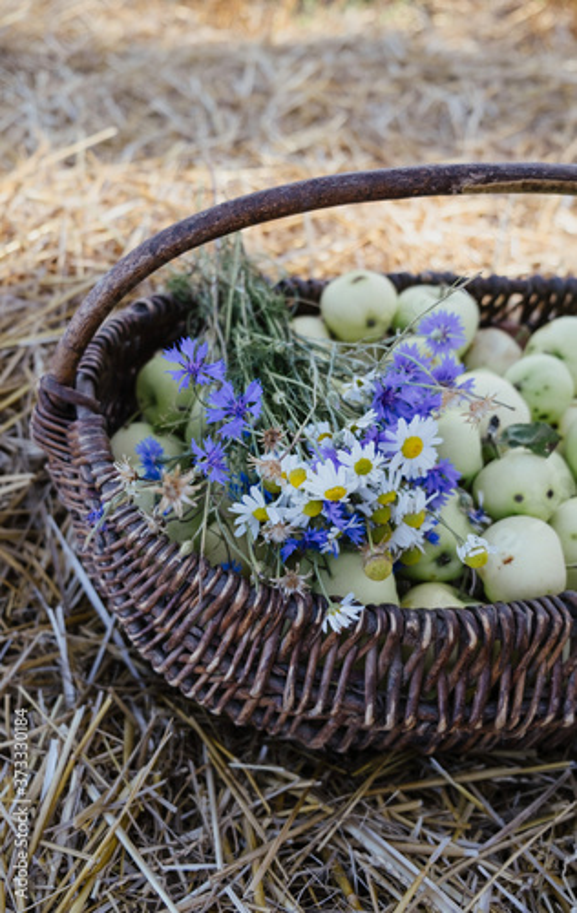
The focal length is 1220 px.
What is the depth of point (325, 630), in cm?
77.7
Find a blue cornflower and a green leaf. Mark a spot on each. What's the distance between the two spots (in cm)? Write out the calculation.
Blue cornflower: pixel (194, 364), depth ≈ 81.8 cm
Green leaf: pixel (532, 437), depth ≈ 94.1 cm
Gap in the image plane ≈ 25.6 cm
Depth gap = 94.1 - 81.8 = 12.3 cm
Straight-line distance = √(gap in the image plane² + depth gap²) = √(25.6² + 12.3²) = 28.4 cm
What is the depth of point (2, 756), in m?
0.903
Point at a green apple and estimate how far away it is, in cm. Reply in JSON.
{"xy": [523, 561], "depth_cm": 87.5}
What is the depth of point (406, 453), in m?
0.806
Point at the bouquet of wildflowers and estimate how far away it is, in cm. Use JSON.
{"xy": [302, 446], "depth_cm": 85.7}
